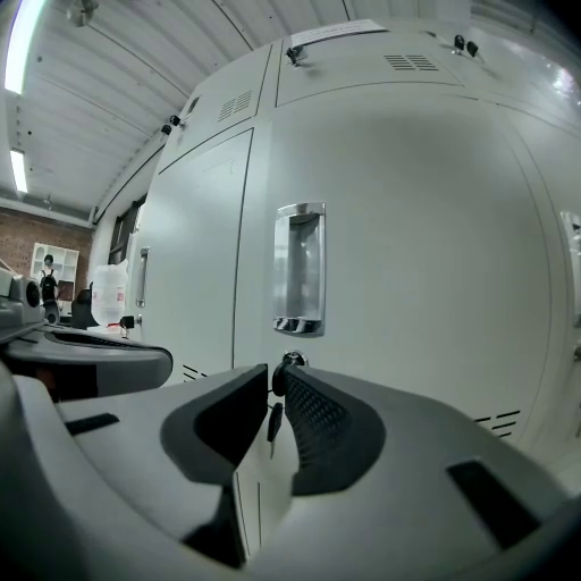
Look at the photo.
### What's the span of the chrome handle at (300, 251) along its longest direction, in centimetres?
Somewhere around 11.1 centimetres.

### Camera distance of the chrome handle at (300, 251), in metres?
It's 0.141 metres away.

